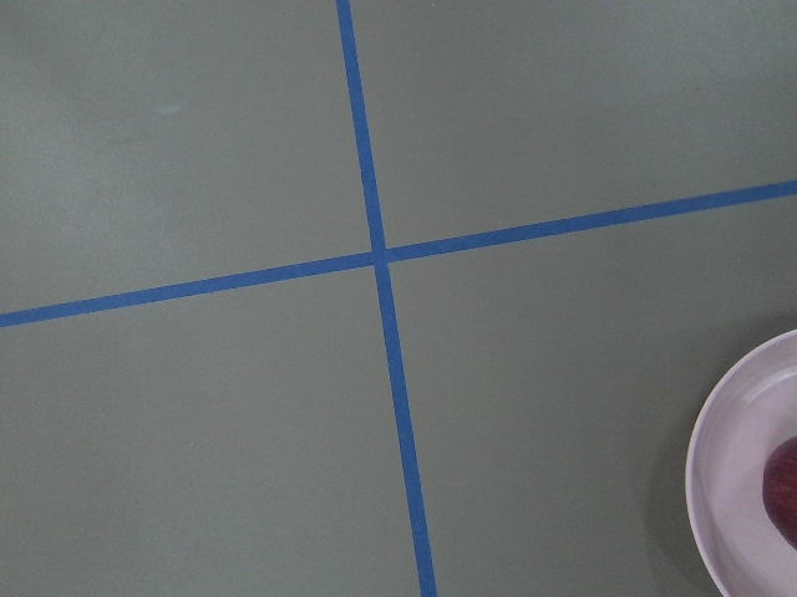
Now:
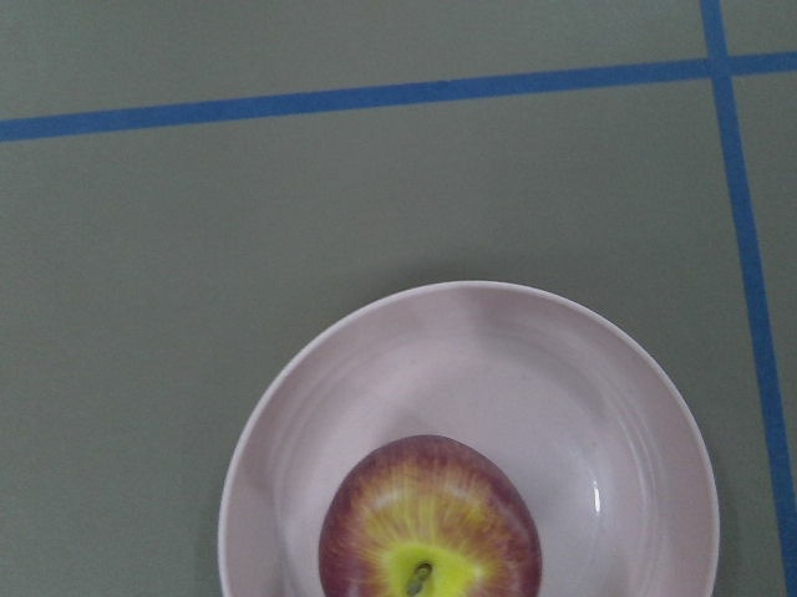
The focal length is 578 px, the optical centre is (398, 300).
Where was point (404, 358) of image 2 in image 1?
[777, 380]
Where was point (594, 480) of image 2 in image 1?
out of view
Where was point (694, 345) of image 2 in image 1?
out of view
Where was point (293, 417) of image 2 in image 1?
[712, 424]
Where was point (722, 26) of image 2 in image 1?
out of view
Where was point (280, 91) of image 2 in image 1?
[651, 205]
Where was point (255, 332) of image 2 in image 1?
[659, 369]
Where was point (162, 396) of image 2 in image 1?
[600, 417]
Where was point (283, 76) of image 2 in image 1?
[651, 195]
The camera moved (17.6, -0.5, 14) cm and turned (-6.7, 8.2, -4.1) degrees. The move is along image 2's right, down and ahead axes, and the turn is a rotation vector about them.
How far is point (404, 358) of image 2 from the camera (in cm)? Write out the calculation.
Match in image 1: (777, 380)
Lens distortion: small
Corrected for the turn = (777, 380) rotated by (6.7, -8.2, 4.1) degrees = (661, 330)
Shift in x = 661 - 404 = 257 px
Pixels from centre = 661 - 398 = 263 px
Depth = (focal length · move right - pixels from centre · move ahead) / shift = (578 · 17.6 - 263 · 14) / 257 = (10172.8 - 3682) / 257 = 6490.8 / 257 = 25.3 cm
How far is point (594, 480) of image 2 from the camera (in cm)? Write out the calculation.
Match in image 1: out of view, so can't triangulate
Depth by eye ≈ 25.2 cm
